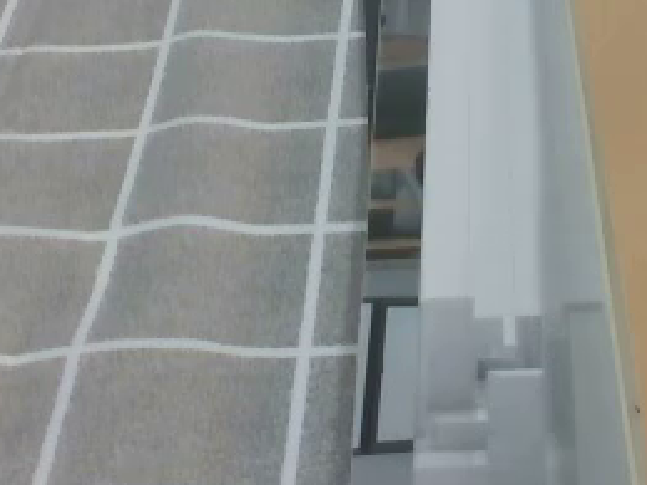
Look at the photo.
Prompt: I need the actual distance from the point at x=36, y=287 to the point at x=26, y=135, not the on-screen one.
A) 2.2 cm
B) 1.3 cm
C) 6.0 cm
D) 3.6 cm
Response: C)

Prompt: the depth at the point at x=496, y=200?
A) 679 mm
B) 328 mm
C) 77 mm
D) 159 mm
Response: B)

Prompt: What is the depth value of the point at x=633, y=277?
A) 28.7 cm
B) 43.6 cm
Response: A)

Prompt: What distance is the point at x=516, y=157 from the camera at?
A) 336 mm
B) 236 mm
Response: A)

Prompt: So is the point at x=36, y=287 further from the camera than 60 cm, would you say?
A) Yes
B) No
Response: B)

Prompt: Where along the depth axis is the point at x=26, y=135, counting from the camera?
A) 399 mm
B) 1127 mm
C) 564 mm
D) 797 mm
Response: A)

